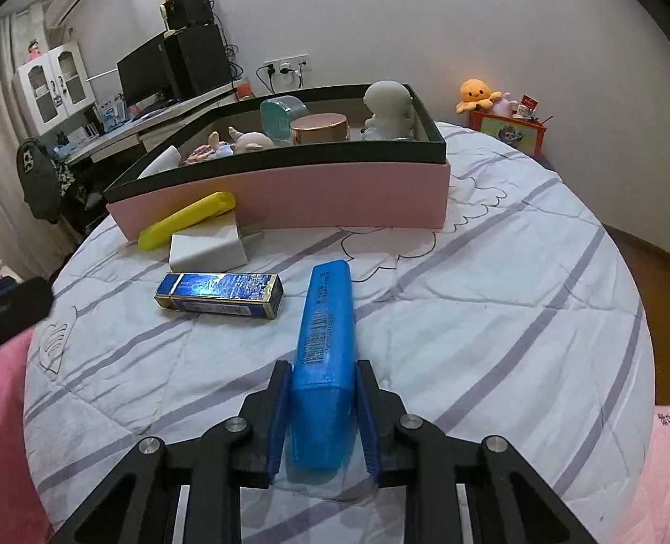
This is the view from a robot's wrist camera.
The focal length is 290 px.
distance from camera to the spot at (141, 132) (centimetres)	100.1
3D dist the spot at (255, 378) to the spot at (292, 192) (centimetres)	11.5
camera-to-spot at (428, 253) distance (centimetres)	16.3
the spot at (255, 378) camera range (centimetres)	12.0
farther from lens, the spot at (291, 51) or the spot at (292, 192)	spot at (291, 51)
depth reading for the spot at (482, 258) (centimetres)	15.5
the spot at (334, 424) range from camera (centimetres)	8.7
